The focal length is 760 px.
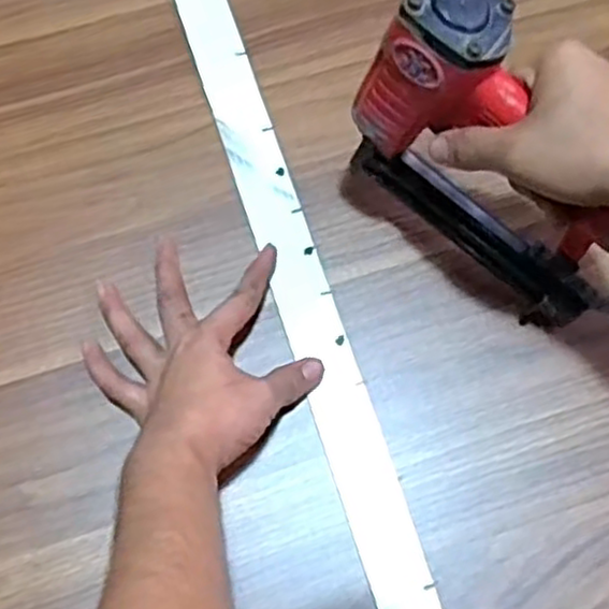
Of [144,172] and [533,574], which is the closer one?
[533,574]

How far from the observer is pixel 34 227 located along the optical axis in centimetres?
58.1

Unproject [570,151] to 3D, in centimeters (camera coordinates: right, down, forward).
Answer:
(13.9, -7.9, 39.8)

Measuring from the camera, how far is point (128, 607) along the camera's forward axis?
314 mm

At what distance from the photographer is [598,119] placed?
0.390 meters

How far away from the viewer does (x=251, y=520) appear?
51.6 cm

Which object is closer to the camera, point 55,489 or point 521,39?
point 55,489

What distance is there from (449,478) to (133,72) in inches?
15.96

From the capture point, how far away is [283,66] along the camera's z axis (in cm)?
63.5

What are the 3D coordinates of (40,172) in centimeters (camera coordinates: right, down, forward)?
(-20.3, -10.1, 59.7)

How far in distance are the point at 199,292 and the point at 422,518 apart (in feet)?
0.755

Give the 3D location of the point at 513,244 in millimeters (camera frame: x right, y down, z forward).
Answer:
(146, -41, 527)

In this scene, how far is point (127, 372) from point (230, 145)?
0.646ft

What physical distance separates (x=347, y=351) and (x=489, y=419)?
0.376 feet

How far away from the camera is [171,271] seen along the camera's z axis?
0.561 meters

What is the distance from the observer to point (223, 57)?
2.071 ft

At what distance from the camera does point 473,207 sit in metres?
0.529

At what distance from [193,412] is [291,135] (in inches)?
10.54

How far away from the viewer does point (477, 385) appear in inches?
21.73

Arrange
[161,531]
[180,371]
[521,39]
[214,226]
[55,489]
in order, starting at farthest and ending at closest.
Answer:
1. [521,39]
2. [214,226]
3. [55,489]
4. [180,371]
5. [161,531]

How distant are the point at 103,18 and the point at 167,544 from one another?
461mm

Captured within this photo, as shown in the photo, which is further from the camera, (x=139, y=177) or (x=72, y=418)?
(x=139, y=177)

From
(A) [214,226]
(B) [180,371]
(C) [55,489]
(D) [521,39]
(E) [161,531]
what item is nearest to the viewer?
(E) [161,531]
